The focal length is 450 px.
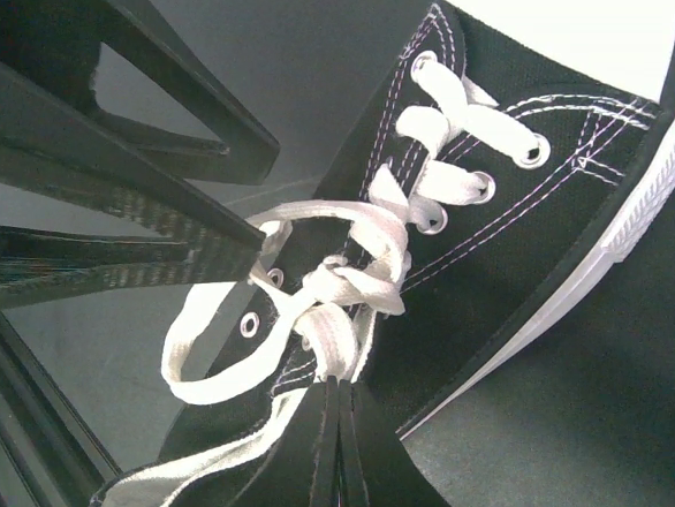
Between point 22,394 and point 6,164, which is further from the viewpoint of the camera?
point 22,394

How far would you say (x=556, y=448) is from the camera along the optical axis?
0.14 m

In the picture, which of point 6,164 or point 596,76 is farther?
point 596,76

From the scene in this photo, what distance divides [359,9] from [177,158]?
0.370ft

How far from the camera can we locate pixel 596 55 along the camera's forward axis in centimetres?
11.4

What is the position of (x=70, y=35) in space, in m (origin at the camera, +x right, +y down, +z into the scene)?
(-0.067, -0.055, 0.109)

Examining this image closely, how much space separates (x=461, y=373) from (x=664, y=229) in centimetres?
7.2

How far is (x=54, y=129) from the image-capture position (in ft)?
0.25

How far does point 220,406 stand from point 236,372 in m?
0.03

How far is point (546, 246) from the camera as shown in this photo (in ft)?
0.40

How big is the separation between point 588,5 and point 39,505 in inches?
13.13

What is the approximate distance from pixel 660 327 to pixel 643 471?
4.0cm

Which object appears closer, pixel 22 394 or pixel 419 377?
pixel 419 377

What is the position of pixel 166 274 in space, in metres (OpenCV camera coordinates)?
(-0.041, 0.005, 0.108)

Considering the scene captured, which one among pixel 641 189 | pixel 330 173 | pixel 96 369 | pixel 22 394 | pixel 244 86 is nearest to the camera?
pixel 641 189

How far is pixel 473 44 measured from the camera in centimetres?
12.6

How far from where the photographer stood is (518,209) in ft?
0.41

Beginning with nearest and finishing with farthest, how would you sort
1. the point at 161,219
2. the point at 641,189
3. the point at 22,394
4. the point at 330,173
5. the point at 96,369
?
the point at 161,219
the point at 641,189
the point at 330,173
the point at 96,369
the point at 22,394

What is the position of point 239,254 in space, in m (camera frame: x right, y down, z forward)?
(-0.024, 0.000, 0.108)

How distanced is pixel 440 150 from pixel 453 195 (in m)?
0.01

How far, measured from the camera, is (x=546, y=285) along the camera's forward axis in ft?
0.40

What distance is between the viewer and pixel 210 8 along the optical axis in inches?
9.51

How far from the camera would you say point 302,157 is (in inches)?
7.76
